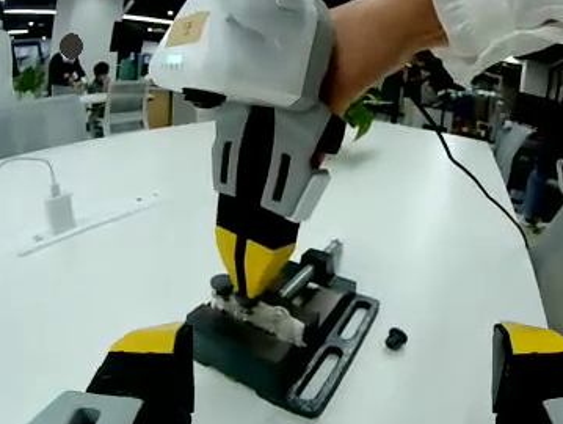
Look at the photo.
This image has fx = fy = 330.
Input: What depth would a depth sensor at the camera report for the stopper at (399,336)?
Output: 25.3 cm
Input: What depth would a depth sensor at the camera report for the vise at (325,363)?
Output: 24.3 cm
Input: Identify the one closer to the camera: pixel (428,259) or pixel (239,116).
Output: pixel (239,116)
Input: Where along the depth axis is pixel (518,179), counting from the camera?
Output: 239.2 cm
